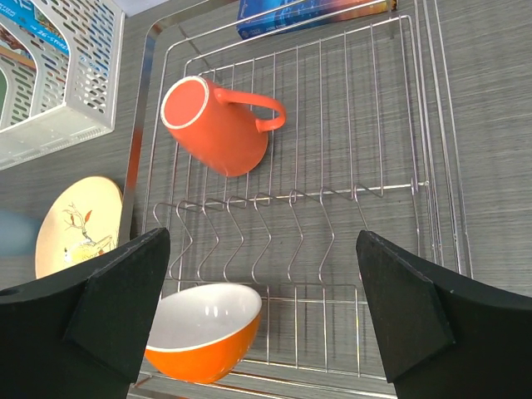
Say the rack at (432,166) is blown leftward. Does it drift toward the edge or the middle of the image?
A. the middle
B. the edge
A. the middle
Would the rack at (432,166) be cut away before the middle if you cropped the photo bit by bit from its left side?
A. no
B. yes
A. no
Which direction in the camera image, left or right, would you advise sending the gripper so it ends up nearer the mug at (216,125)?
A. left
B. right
A. left
